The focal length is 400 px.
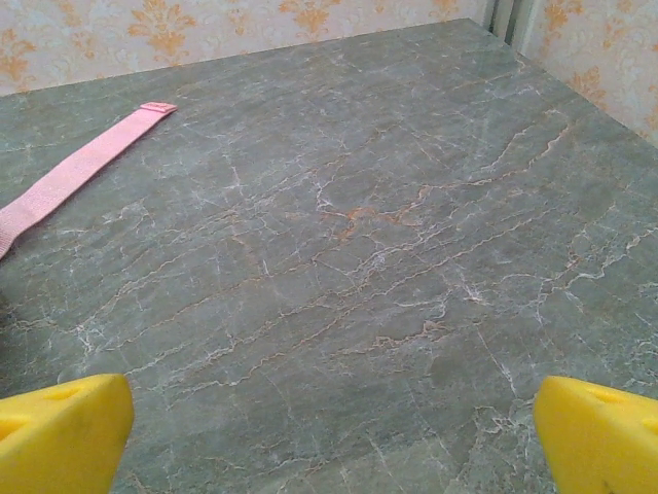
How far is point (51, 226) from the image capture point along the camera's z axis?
0.246 meters

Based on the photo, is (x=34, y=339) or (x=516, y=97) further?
(x=516, y=97)

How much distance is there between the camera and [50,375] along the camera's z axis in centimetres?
17.9

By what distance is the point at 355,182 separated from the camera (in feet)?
0.839

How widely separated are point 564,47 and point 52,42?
47.2 centimetres

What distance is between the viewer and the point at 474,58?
366mm

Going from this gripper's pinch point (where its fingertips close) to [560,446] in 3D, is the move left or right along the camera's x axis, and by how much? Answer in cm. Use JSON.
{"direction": "right", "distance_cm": 4.8}

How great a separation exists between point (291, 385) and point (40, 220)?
0.194 meters

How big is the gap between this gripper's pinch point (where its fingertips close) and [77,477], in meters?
0.053

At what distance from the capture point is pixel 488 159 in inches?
10.39

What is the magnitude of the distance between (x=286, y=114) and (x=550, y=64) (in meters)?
0.273

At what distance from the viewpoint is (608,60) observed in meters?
0.331

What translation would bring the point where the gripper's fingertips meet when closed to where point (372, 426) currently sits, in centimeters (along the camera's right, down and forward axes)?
(1.5, 3.6, 6.3)

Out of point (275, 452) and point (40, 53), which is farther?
point (40, 53)

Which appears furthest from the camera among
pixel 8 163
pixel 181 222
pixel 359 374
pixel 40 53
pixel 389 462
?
pixel 40 53

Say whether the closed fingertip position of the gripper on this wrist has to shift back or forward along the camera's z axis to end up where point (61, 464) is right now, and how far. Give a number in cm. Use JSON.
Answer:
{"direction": "back", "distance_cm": 2.2}

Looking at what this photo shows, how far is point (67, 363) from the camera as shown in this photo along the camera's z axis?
0.182 m

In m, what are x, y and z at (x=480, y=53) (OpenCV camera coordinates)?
(0.138, -0.178, 0.372)

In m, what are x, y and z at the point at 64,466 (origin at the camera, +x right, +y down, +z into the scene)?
(-0.049, 0.040, 0.072)

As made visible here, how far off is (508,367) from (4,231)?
283 mm

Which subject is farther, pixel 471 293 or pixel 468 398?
pixel 471 293

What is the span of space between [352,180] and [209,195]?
0.092m

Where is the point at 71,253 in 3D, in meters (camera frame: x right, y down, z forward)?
(-0.151, 0.006, 0.229)

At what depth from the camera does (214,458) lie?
5.97 inches

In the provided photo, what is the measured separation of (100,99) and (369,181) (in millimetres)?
270

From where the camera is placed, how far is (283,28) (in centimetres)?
40.0

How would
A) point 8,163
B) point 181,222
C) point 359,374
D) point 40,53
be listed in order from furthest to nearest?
point 40,53
point 8,163
point 181,222
point 359,374
